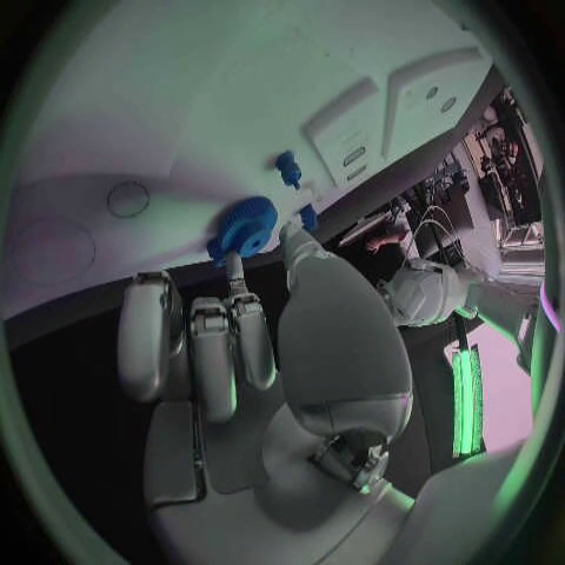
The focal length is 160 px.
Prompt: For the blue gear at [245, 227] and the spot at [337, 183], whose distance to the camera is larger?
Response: It would be the spot at [337, 183].

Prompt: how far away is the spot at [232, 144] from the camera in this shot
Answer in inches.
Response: Somewhere near 2.8 inches.

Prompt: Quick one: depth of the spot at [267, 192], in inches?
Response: 5.2 inches.

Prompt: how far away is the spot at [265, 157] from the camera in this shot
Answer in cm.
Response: Depth: 9.2 centimetres.

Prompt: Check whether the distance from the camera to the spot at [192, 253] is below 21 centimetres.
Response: Yes

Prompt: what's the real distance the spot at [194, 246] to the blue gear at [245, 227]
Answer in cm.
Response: Around 5.8 centimetres.

